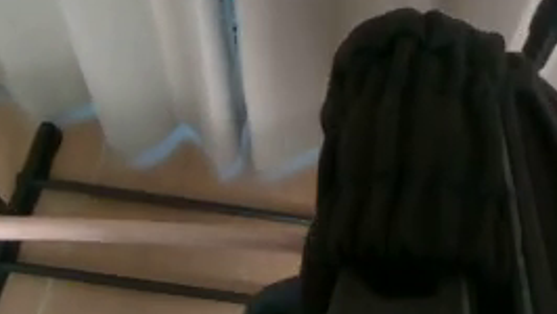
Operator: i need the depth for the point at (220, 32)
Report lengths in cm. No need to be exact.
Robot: 101
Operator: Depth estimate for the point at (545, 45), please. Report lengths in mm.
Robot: 569
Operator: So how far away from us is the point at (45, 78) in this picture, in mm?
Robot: 1335
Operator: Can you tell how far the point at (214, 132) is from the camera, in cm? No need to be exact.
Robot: 126
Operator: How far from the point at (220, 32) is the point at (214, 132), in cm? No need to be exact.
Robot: 29
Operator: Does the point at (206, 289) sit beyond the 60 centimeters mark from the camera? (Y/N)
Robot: Y.
